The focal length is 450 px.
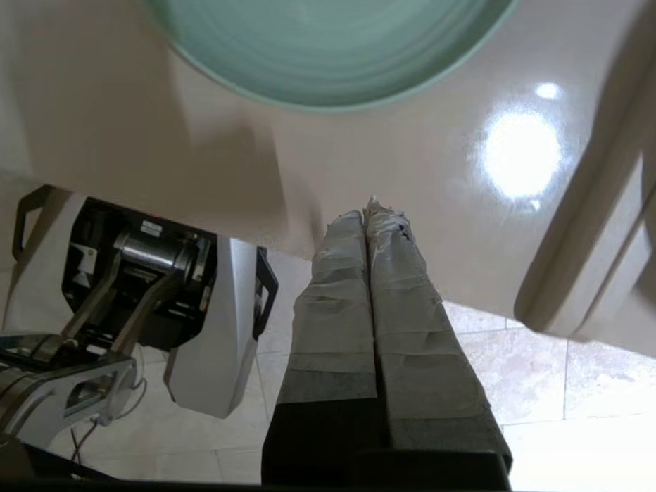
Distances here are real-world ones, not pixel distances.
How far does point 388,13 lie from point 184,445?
5.116ft

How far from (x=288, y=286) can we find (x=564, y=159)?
3.462 ft

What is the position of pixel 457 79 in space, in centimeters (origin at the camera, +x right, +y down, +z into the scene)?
(6.6, -8.5, 23.1)

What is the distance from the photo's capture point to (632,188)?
22.3 centimetres

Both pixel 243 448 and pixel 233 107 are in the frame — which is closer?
pixel 233 107

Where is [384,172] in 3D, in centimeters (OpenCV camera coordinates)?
(3.1, -4.0, 24.7)

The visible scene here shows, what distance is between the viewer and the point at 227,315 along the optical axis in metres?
1.073

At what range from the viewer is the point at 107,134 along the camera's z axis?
0.244 m

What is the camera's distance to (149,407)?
4.650ft

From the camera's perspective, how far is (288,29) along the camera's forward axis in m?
0.225

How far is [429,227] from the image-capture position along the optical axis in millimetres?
257

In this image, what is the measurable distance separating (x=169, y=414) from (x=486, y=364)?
99.6 centimetres

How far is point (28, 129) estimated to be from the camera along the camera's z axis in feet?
0.799

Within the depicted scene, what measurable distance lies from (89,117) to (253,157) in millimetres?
89

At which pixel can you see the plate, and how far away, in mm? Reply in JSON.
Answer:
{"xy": [326, 48], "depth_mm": 227}

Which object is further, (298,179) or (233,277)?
(233,277)

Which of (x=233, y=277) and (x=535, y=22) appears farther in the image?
(x=233, y=277)

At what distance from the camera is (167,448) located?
4.896ft
